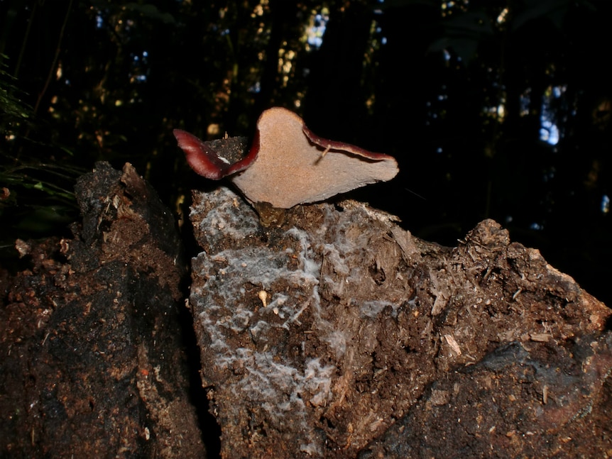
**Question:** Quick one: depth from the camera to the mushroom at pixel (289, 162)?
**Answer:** Roughly 7.0 inches.

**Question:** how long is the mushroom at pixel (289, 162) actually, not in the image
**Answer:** Roughly 3.1 inches.

